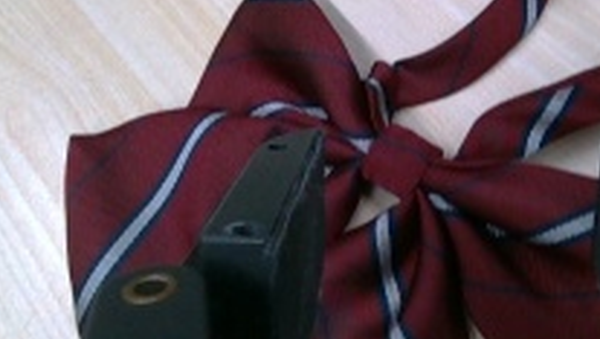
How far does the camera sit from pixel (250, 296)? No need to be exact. around 3 inches
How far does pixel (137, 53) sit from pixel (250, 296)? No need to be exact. around 6 inches
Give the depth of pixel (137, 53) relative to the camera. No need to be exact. around 8 inches
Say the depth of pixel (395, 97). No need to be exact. around 7 inches
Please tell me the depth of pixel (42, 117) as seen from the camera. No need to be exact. around 8 inches
